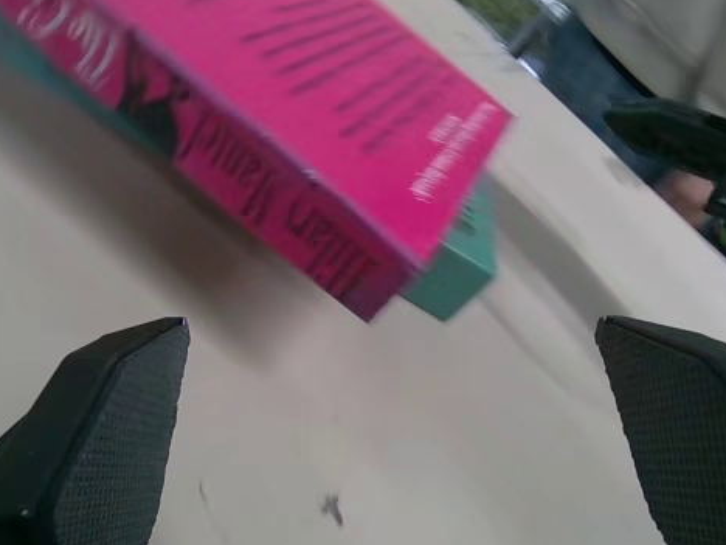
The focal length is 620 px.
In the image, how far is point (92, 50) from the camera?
0.555ft

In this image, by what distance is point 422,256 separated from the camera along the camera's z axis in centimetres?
16.6

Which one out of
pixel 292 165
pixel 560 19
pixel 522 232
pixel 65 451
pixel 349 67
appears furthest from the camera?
pixel 560 19

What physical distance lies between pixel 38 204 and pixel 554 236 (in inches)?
12.90

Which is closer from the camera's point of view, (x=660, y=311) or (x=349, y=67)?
(x=349, y=67)

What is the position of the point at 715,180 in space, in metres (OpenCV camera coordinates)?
(0.184, -0.048, 0.324)

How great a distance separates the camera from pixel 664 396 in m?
0.084

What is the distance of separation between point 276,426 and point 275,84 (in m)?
0.104

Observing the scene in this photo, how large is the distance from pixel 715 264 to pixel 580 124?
262 mm

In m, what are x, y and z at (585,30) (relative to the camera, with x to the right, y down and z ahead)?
(0.341, -0.372, 0.956)

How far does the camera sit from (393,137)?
0.206 m

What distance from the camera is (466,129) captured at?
9.77 inches

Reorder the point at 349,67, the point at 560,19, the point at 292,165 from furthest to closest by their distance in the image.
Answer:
the point at 560,19
the point at 349,67
the point at 292,165

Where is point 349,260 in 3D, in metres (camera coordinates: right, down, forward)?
(-0.004, -0.003, 0.170)

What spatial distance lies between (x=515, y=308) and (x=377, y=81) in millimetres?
148

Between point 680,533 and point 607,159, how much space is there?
0.763 metres

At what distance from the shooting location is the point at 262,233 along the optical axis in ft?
0.580

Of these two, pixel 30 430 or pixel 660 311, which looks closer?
pixel 30 430

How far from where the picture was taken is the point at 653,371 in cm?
8.8

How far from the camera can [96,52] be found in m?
0.169

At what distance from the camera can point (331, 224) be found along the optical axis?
0.167 meters

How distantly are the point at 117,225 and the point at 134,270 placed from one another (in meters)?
0.019

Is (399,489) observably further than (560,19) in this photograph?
No
